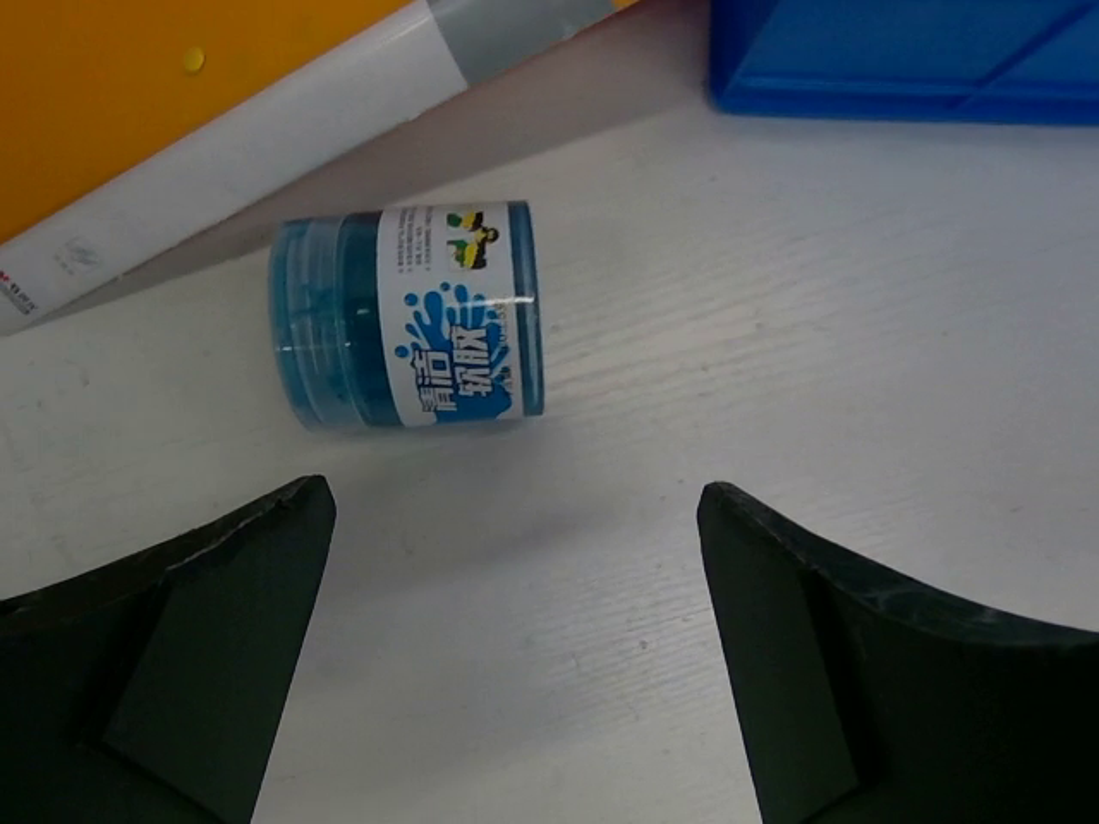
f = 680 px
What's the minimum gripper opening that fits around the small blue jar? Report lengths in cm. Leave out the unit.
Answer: 6.9
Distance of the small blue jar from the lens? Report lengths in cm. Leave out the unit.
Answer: 17.2
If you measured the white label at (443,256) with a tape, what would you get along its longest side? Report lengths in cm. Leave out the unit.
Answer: 5.9
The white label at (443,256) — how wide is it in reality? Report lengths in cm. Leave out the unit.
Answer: 3.5
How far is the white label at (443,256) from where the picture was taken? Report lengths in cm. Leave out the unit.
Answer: 17.3
